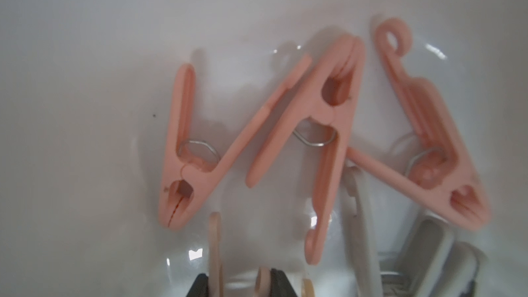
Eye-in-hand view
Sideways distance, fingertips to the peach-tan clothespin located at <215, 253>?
1.0 cm to the left
